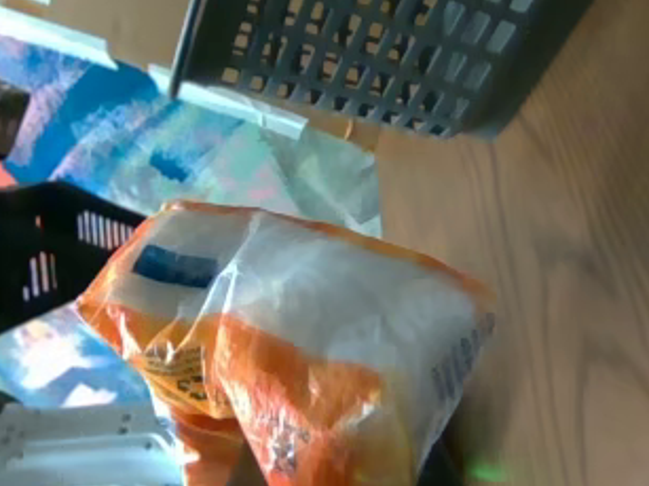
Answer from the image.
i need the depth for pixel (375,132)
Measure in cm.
97.7 centimetres
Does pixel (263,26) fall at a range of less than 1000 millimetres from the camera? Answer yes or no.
Yes
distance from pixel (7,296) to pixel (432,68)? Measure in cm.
35.7 centimetres
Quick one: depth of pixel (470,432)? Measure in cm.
49.1 centimetres
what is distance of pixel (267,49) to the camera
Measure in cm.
52.5 centimetres
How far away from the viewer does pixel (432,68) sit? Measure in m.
0.541 metres
